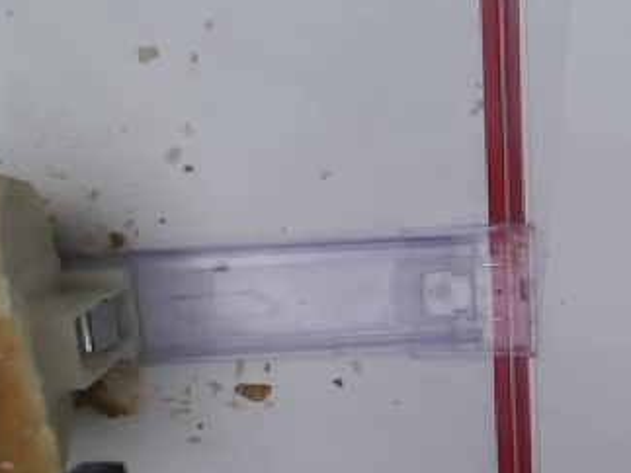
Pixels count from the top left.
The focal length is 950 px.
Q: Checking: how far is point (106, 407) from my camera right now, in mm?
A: 291 millimetres
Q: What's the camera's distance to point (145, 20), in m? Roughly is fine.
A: 0.27 metres
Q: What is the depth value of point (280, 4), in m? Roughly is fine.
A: 0.26 metres
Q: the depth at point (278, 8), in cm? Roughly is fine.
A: 26 centimetres
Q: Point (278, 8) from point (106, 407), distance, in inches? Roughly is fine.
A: 5 inches
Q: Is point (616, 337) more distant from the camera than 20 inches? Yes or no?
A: No
